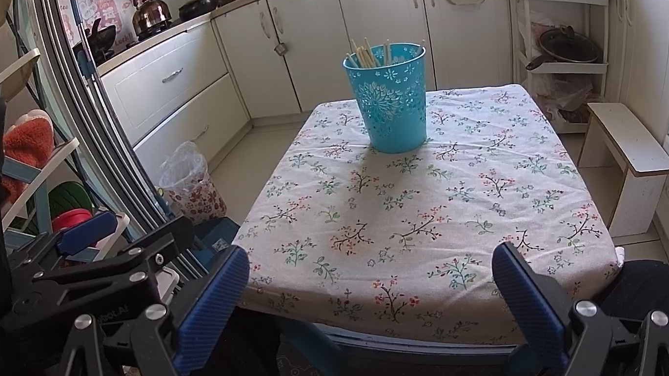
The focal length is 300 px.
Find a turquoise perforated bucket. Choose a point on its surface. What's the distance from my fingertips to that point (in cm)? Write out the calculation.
Where the fingertips would meet: at (374, 247), depth ≈ 12.9 cm
Turquoise perforated bucket: at (391, 98), depth ≈ 44.2 cm
Forward = object depth - fingertip depth = 44.2 - 12.9 = 31.3 cm
Right of the fingertips ≈ 2.8 cm
Down from the fingertips ≈ -13.5 cm
Straight-line distance = √(forward² + right² + down²) = √(31.3² + 2.8² + (-13.5)²) = 34.2 cm
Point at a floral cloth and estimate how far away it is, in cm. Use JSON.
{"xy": [420, 208], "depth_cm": 39.2}
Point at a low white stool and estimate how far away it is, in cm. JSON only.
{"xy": [625, 159], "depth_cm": 58.7}
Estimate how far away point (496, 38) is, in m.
1.150
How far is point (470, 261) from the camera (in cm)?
30.4
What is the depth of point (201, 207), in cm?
104.3
